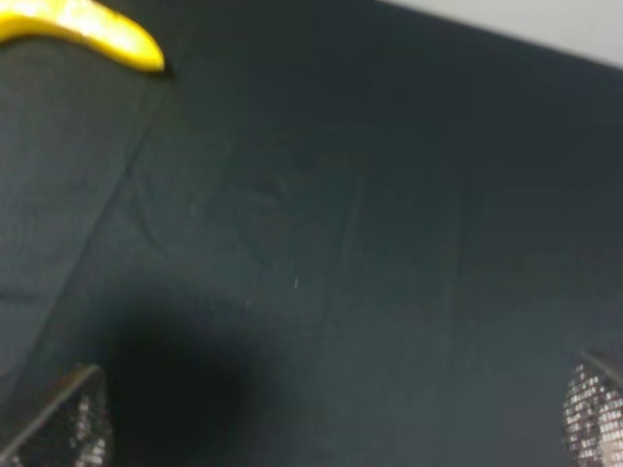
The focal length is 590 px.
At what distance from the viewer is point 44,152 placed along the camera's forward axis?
51.2 cm

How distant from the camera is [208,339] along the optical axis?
1.536 feet

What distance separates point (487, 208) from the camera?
0.535 m

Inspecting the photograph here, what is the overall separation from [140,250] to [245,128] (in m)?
0.147

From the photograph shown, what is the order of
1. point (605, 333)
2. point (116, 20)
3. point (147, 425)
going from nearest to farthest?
point (147, 425) → point (605, 333) → point (116, 20)

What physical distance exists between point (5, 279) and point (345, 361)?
10.80 inches

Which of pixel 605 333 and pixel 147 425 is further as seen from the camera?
pixel 605 333

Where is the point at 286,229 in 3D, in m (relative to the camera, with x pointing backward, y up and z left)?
(-0.510, 0.004, 0.023)

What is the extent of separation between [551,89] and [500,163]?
0.107 meters

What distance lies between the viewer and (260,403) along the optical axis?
45.3cm

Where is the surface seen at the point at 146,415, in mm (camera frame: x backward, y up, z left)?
(-443, -135, 124)

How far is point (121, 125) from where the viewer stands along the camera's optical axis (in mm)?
534

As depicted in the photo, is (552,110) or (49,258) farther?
(552,110)

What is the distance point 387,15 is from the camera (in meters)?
0.612

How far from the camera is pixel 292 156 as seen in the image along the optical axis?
538 mm

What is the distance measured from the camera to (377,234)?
1.691ft

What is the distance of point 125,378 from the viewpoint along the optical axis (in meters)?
0.451

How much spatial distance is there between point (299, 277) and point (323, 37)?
254 mm

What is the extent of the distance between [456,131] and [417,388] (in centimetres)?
24.5

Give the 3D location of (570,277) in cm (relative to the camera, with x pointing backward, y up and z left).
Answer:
(-51.6, -3.7, -22.2)

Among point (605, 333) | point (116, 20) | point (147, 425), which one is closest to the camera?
point (147, 425)

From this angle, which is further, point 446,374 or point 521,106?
point 521,106

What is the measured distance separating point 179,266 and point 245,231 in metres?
0.062
